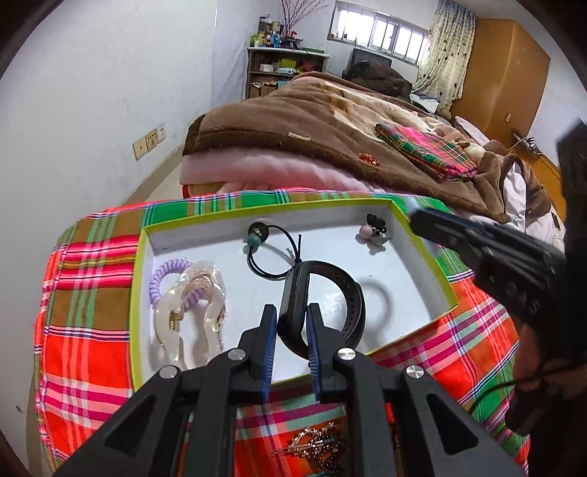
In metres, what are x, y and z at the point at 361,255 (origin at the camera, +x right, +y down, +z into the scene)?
(0.076, 0.003, 0.232)

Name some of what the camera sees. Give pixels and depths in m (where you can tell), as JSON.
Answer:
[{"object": "black wristband", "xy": [323, 308]}, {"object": "worktop", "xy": [73, 330]}, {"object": "tray", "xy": [138, 294], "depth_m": 0.148}]

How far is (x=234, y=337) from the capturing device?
0.165 m

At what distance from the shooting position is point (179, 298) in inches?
5.65

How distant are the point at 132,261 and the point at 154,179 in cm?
104.5

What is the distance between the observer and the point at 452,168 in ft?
1.585

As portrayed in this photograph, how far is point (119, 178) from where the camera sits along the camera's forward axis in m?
0.740

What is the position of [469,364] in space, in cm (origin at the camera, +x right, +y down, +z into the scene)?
(19.0, 11.9, 16.0)

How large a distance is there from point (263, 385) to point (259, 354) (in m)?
0.014

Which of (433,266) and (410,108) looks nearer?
(433,266)

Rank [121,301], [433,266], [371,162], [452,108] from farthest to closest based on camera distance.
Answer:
[452,108] > [371,162] > [433,266] > [121,301]

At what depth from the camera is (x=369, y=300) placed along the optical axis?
200 millimetres

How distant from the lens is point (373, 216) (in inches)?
9.76

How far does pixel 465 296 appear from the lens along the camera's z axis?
21.6cm

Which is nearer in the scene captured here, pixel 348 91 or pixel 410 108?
pixel 348 91

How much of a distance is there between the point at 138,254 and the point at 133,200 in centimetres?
96.9

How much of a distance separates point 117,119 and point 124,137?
0.094 m

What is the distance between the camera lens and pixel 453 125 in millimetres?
1528
